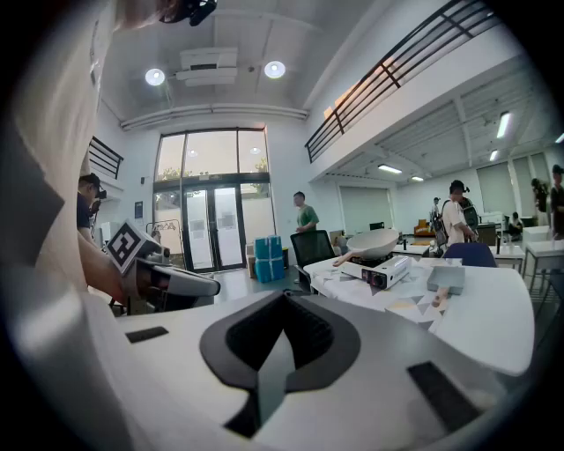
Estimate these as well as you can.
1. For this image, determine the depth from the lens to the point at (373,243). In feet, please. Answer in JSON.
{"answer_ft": 2.5}
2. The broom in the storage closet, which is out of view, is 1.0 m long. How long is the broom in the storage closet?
The broom in the storage closet is 1.0 m long.
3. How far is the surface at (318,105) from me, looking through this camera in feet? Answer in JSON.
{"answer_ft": 10.6}
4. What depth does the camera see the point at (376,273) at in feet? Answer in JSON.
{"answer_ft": 1.7}
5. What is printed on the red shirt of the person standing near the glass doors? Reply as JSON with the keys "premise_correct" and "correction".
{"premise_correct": false, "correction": "The shirt of the person near the glass doors is green, not red."}
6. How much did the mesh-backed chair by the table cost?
I can't tell the chair's price from a photo.
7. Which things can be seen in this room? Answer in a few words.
People, tables, chairs, glass doors, ceiling lights, a railing
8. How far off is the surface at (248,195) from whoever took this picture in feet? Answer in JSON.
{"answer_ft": 12.6}
